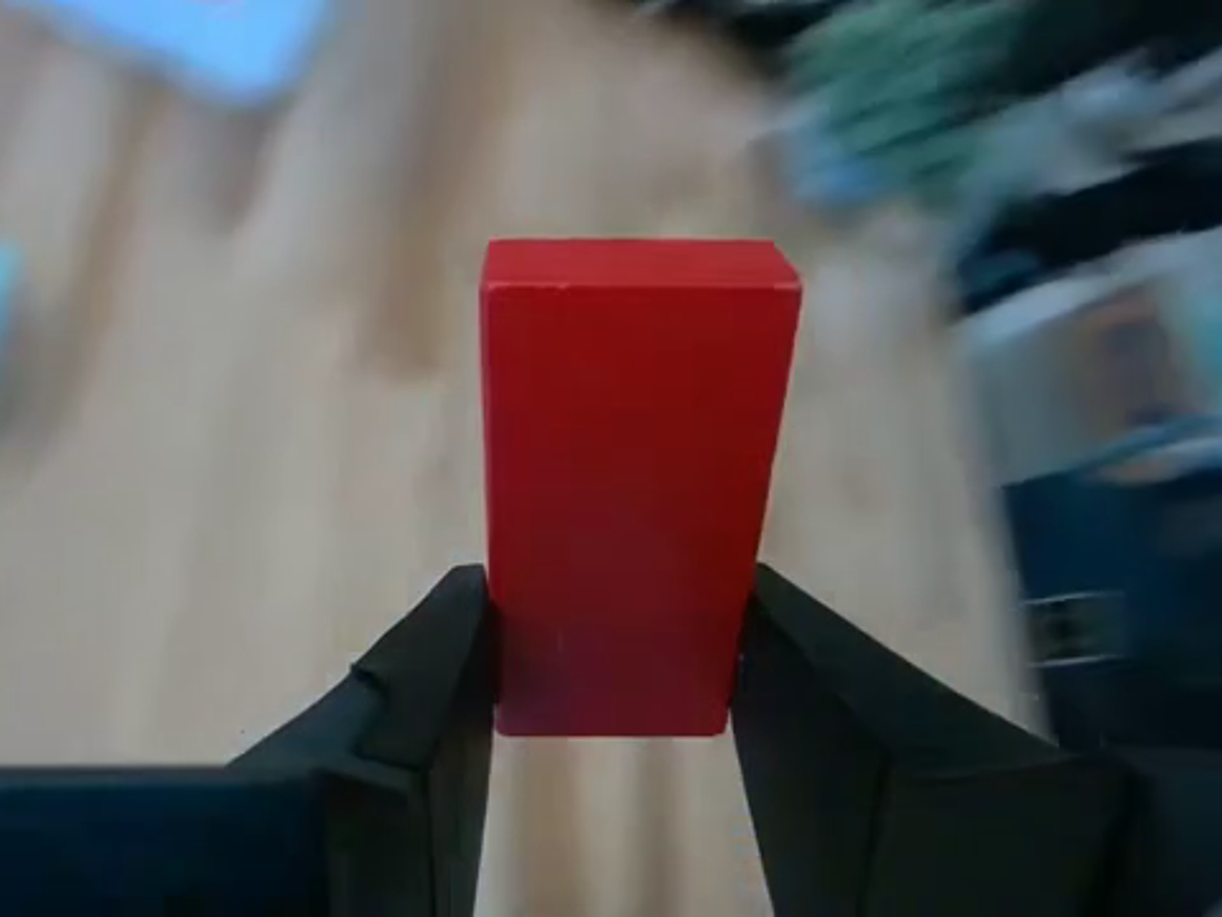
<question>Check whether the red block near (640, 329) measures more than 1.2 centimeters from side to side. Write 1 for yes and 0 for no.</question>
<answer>1</answer>
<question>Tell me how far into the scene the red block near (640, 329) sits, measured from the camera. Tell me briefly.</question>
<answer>The camera is 7.9 centimeters from the red block near (640, 329).</answer>
